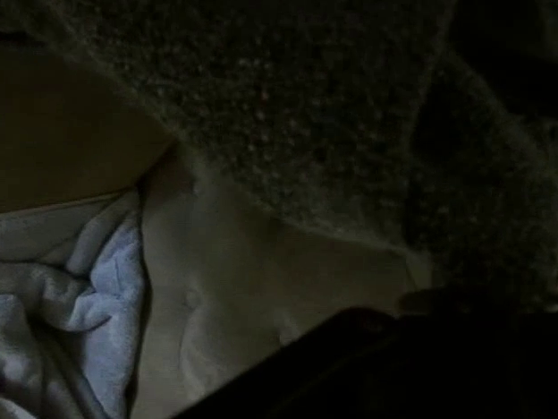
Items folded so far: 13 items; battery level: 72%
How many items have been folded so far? 13 items
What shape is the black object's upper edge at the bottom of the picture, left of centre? A straight diagonal line
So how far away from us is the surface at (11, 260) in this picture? Roughly 77.3 cm.
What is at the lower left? A crumpled light grey cloth
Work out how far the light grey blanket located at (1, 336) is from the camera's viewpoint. Roughly 75.0 cm.
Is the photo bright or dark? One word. Dark
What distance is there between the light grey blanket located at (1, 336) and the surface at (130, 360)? Roughly 13.9 cm.
